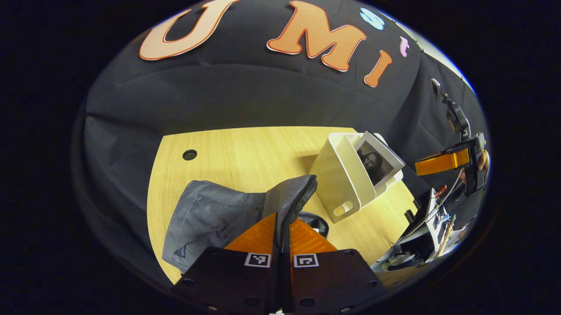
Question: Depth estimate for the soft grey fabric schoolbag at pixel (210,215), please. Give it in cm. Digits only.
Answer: 30.2

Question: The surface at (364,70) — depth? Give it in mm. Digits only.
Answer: 459

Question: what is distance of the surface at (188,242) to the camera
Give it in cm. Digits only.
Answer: 23.4

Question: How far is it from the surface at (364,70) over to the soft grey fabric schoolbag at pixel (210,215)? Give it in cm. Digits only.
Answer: 91.6

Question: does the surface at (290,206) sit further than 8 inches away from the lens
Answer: No

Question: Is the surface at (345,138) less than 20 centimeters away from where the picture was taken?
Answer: No

